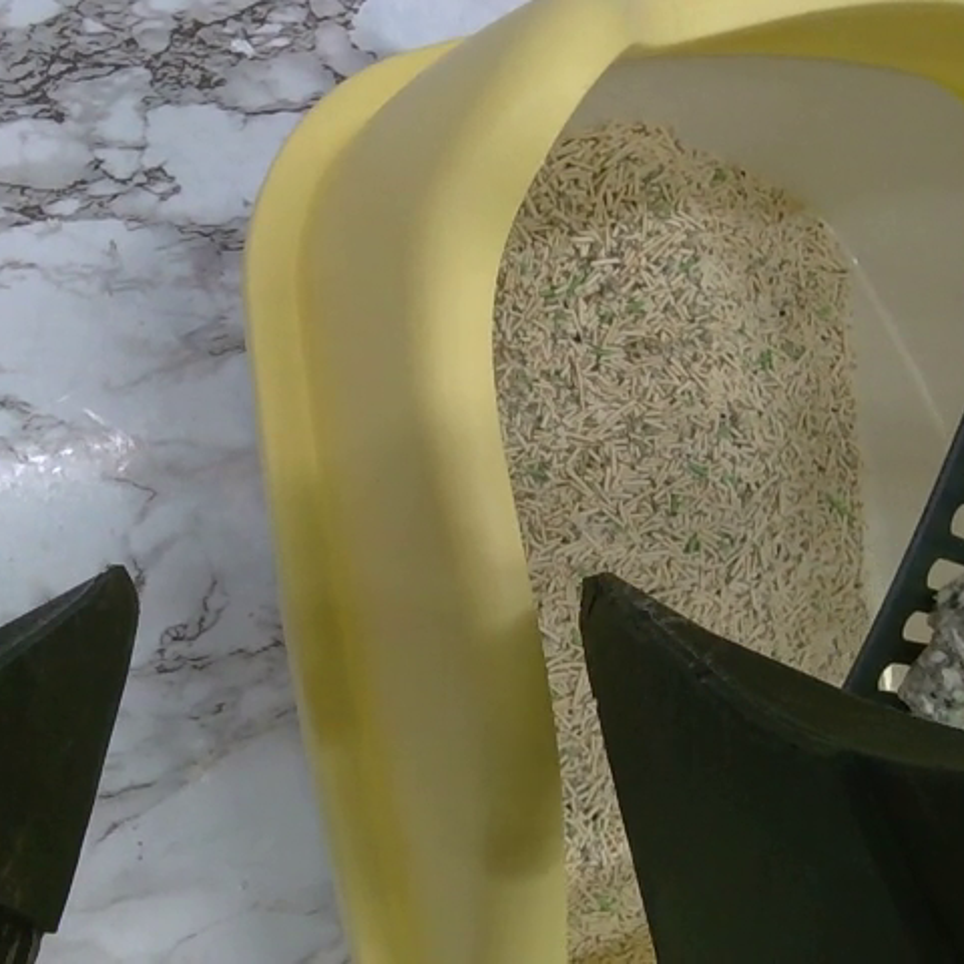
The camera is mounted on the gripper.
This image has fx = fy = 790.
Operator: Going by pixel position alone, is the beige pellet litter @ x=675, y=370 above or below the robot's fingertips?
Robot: Above.
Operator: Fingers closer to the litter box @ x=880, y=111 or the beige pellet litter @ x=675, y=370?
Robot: The beige pellet litter.
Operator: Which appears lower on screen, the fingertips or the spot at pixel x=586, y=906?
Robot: The spot at pixel x=586, y=906.
